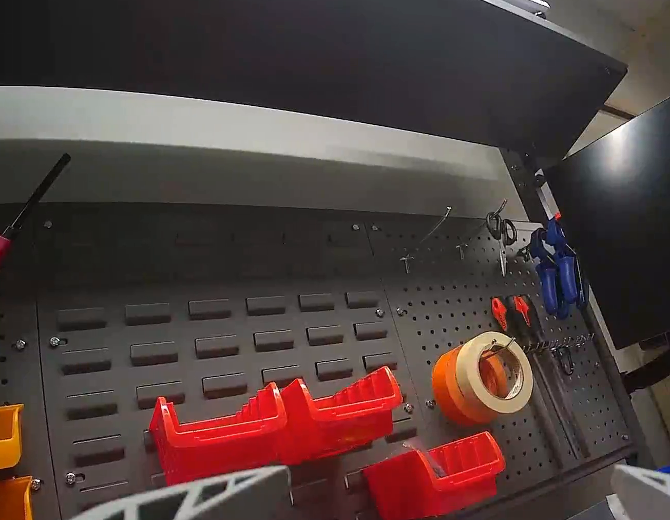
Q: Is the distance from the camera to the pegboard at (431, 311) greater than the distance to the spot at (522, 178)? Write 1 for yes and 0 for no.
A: 0
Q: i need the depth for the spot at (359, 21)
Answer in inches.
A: 28.8 in
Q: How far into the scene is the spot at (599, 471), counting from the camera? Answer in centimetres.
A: 76.9 cm
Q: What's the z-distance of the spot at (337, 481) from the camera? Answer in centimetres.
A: 60.5 cm
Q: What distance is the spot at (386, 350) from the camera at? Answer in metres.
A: 0.731 m
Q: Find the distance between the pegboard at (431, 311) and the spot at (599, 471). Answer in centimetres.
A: 42.5 cm
